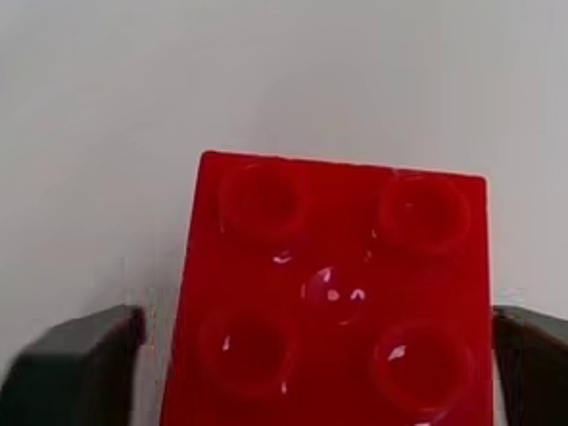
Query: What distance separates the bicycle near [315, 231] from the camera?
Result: This image doesn't seem to have a bicycle in it.
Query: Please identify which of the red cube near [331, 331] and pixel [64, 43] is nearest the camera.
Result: The red cube near [331, 331].
